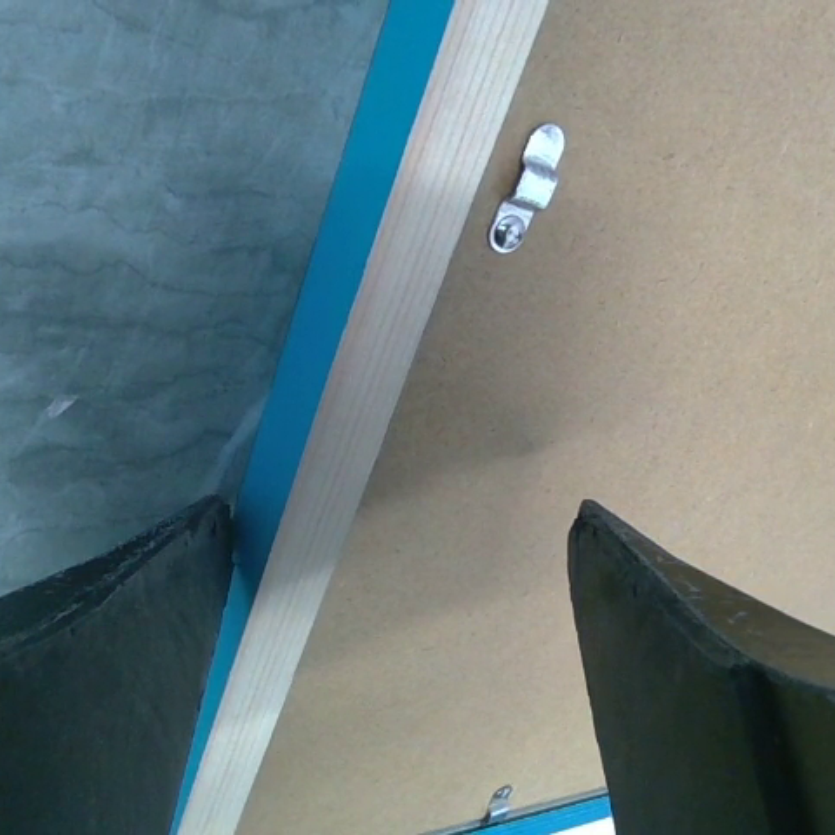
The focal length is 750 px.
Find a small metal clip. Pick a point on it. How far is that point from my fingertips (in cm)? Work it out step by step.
Where the fingertips would meet: pixel (396, 510), depth ~ 14.9 cm
Small metal clip: pixel (529, 199), depth ~ 13.6 cm
Ahead = object depth - fingertip depth = 13.6 - 14.9 = -1.3 cm
Right of the fingertips ~ 2.5 cm
Down from the fingertips ~ -5.8 cm
Distance = sqrt(ahead**2 + right**2 + down**2) = sqrt((-1.3)**2 + 2.5**2 + (-5.8)**2) = 6.4 cm
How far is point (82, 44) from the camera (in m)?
0.101
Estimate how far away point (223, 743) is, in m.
0.164
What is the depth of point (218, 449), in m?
0.144
